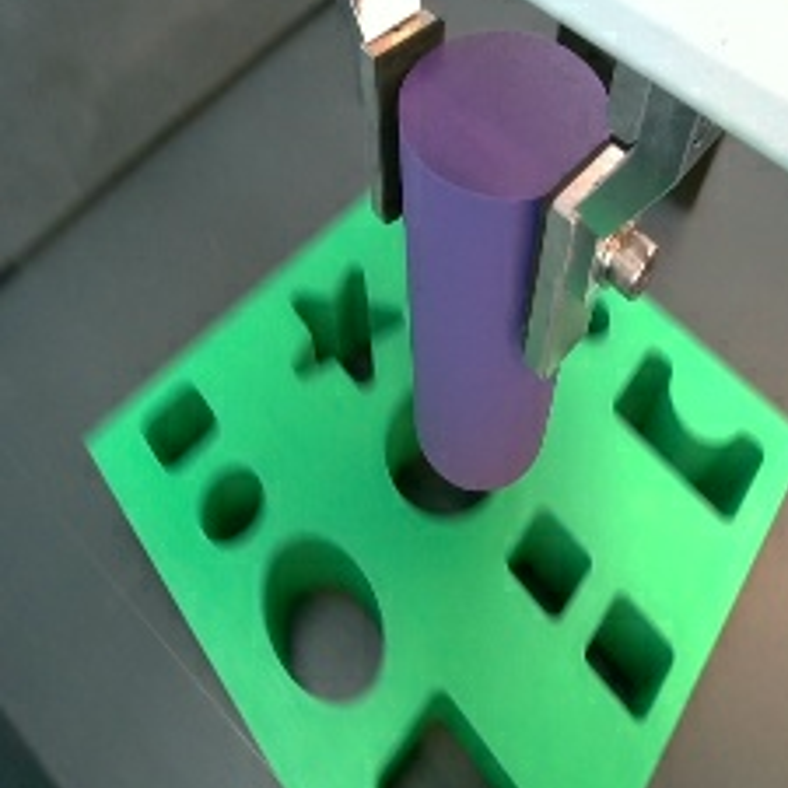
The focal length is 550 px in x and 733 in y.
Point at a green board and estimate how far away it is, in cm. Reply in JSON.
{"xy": [562, 625], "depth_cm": 21.1}
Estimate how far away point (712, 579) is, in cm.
22.1
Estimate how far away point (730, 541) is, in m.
0.23
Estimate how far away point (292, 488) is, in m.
0.23
